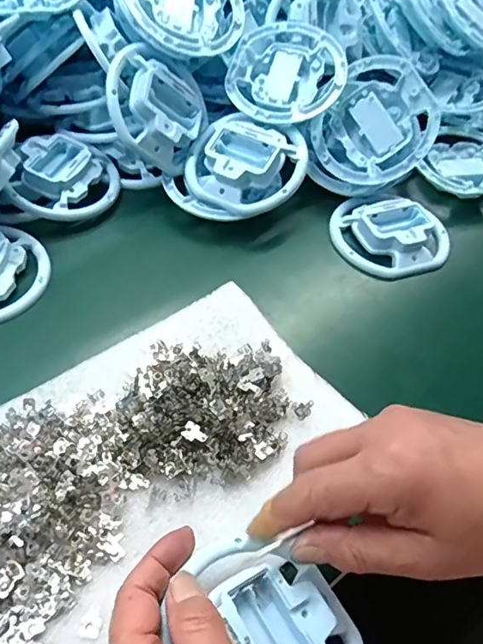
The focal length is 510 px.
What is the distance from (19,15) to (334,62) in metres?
0.271

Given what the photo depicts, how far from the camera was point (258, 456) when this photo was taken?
0.313 meters

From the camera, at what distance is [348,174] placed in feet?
1.615

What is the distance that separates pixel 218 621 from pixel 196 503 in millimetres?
91

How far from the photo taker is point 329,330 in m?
0.408

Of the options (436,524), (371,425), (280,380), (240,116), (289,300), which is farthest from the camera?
(240,116)

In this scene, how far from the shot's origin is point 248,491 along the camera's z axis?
30.8 centimetres

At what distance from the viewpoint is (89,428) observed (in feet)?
1.032

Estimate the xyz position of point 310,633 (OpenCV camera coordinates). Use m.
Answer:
(0.034, 0.149, 0.230)

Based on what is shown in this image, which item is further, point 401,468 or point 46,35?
point 46,35

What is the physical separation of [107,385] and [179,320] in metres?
0.078

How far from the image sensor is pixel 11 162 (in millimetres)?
397

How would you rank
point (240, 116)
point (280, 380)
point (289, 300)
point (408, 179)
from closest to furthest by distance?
point (280, 380), point (289, 300), point (240, 116), point (408, 179)

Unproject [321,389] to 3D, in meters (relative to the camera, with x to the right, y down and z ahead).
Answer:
(0.056, 0.049, 0.361)

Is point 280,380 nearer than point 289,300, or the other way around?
point 280,380

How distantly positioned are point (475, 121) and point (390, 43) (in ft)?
0.393

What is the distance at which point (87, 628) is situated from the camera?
0.244 m

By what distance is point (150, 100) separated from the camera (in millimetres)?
442

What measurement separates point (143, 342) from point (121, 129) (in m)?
0.186

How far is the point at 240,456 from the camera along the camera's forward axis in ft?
1.022

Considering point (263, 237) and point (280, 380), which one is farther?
point (263, 237)

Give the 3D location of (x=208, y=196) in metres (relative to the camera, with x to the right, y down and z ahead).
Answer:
(-0.030, -0.107, 0.457)

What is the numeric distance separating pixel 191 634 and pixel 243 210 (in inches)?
13.35
